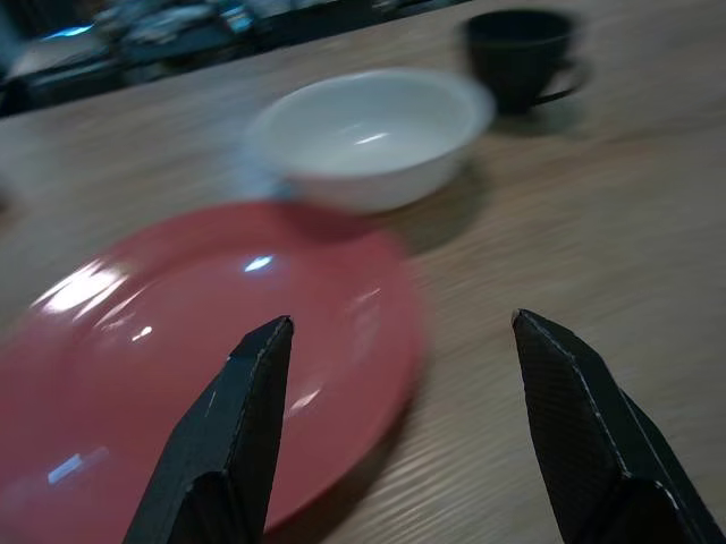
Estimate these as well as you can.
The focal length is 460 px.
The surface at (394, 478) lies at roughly 176mm from the camera.
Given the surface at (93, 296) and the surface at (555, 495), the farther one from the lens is the surface at (93, 296).
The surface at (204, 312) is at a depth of 254mm.
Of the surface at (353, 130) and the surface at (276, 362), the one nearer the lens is the surface at (276, 362).
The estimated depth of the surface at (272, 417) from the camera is 89mm.
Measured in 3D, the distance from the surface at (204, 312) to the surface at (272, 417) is 179mm.
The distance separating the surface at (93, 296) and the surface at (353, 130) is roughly 212mm.
